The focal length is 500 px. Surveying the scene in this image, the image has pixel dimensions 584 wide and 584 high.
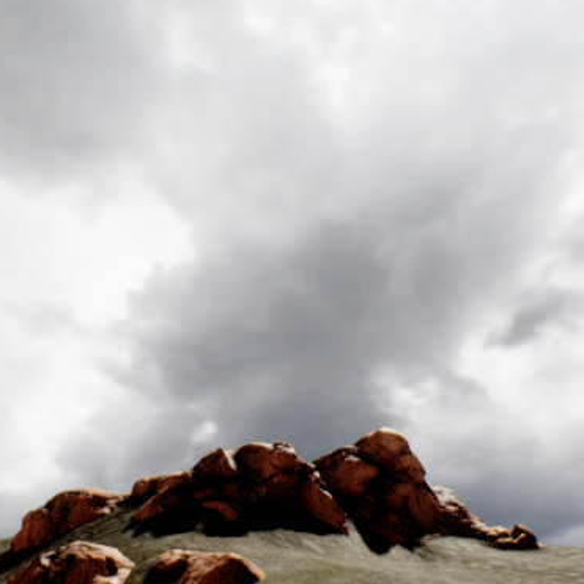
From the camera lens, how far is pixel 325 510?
26.8 m

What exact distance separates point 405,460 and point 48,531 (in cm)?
2421

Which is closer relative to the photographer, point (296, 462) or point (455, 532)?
point (296, 462)

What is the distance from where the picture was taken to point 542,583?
22.2 metres

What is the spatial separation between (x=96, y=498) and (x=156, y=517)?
922 centimetres

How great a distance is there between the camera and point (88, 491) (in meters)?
31.8

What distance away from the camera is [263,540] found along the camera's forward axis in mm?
22101

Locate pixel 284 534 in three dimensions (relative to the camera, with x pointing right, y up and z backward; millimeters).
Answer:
(-425, -12378, -23379)

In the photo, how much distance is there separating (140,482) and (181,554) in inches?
572

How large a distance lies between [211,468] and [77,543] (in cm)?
936

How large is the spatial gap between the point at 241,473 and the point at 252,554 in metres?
9.03

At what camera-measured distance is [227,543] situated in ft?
69.5

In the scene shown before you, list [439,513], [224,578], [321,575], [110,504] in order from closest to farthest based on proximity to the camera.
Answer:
[224,578] → [321,575] → [110,504] → [439,513]

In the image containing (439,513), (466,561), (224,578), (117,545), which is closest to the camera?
(224,578)

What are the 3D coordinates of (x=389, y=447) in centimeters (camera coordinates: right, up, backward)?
(696, -1201, -3552)

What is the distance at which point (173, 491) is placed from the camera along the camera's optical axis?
26.4m

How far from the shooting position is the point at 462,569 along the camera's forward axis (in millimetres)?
24417

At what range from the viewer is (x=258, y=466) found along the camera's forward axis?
28.0 meters

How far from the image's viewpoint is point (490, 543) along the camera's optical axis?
30930 millimetres

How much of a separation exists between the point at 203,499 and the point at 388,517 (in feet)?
42.5

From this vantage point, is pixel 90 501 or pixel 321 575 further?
pixel 90 501

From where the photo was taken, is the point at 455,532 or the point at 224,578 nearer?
the point at 224,578

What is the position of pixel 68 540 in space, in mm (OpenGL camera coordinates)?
(-13057, -15009, -27084)
